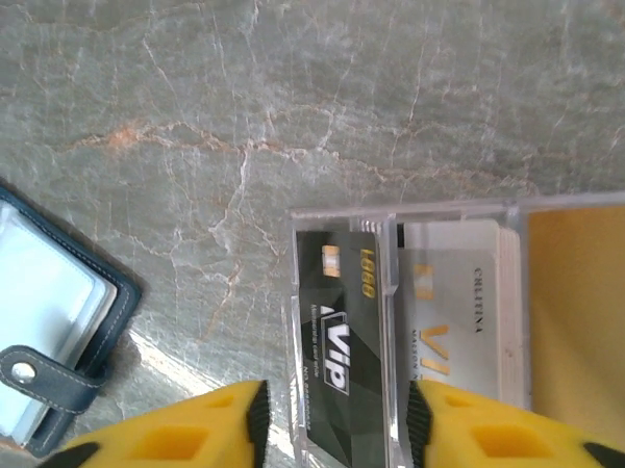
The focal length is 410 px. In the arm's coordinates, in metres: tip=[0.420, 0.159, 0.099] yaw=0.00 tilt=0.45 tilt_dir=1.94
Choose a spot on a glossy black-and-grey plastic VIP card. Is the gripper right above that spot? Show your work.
Glossy black-and-grey plastic VIP card: pixel (339, 293)
Spot straight below the gripper: (360, 350)
Gap right in the picture ≈ -0.009 m
Gap up in the picture ≈ 0.017 m
Picture right, in the arm's axes = (cos(yaw), sin(yaw)) = (cos(0.00), sin(0.00)) = (1.000, 0.000)
Picture up, in the arm's axes = (-sin(yaw), cos(yaw)) = (0.000, 1.000)
Move = gap right × picture right + gap up × picture up = -0.009 × (1.000, 0.000) + 0.017 × (0.000, 1.000) = (-0.009, 0.017) m
Target = tip + move = (0.420, 0.159) + (-0.009, 0.017) = (0.411, 0.176) m
Length of the move = √((-0.009)² + 0.017²) = 0.019 m
Lined up (within 0.02 m)? 0.019 < 0.02, so yes
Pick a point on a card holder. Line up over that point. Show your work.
Card holder: pixel (68, 304)
Spot straight below the gripper: (360, 350)
Gap right in the picture ≈ -0.140 m
Gap up in the picture ≈ 0.006 m
Picture right, in the arm's axes = (cos(yaw), sin(yaw)) = (cos(0.00), sin(0.00)) = (1.000, 0.000)
Picture up, in the arm's axes = (-sin(yaw), cos(yaw)) = (0.000, 1.000)
Move = gap right × picture right + gap up × picture up = -0.140 × (1.000, 0.000) + 0.006 × (0.000, 1.000) = (-0.140, 0.006) m
Target = tip + move = (0.420, 0.159) + (-0.140, 0.006) = (0.280, 0.165) m
Length of the move = √((-0.140)² + 0.006²) = 0.140 m
Lined up already (within 0.02 m)? 0.140 ≥ 0.02, so no
